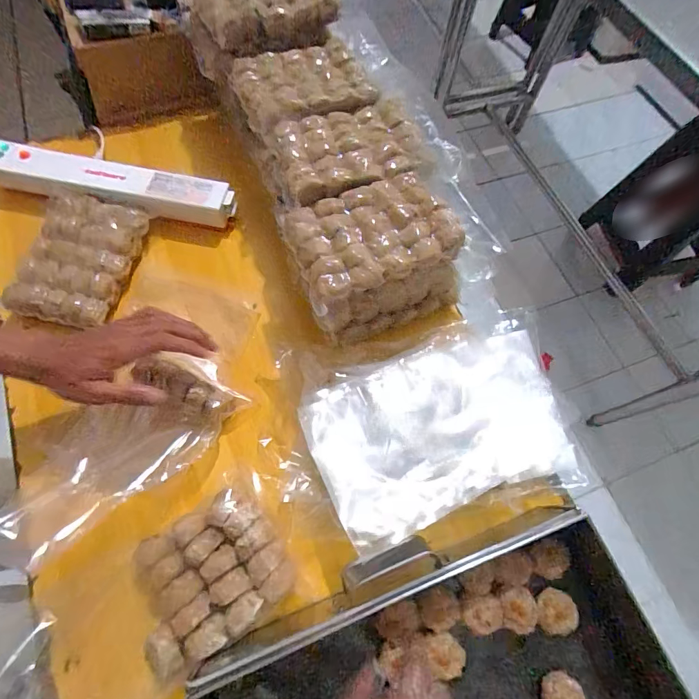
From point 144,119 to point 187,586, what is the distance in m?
0.736

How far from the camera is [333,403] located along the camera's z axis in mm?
445

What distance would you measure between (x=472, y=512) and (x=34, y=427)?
20.75 inches

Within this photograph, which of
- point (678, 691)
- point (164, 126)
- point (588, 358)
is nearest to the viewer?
point (678, 691)

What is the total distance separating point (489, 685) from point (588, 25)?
2207mm

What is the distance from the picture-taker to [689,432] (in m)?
1.276

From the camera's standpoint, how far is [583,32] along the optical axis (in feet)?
5.346

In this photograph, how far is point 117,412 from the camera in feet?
1.529

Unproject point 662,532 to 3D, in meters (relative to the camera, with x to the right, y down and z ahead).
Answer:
(0.967, 0.564, 1.213)

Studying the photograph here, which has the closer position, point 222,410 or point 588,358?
point 222,410

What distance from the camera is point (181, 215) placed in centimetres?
57.2

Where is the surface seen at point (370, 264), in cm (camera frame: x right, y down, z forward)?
(2.3, -9.1, 42.3)

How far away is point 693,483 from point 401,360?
1.341 metres

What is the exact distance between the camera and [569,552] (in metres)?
0.408

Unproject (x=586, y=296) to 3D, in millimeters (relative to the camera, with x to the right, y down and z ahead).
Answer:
(929, -207, 1542)

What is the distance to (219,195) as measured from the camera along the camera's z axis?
563mm

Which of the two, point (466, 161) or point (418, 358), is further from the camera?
point (466, 161)

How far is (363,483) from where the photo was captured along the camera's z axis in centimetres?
40.7

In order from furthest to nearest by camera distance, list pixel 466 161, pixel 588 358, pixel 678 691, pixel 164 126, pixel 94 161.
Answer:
pixel 466 161 > pixel 588 358 > pixel 164 126 > pixel 94 161 > pixel 678 691

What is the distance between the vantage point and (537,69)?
1750 mm

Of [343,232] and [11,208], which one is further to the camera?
[11,208]

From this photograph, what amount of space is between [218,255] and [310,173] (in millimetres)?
204

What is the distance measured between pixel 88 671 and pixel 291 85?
2.338 feet
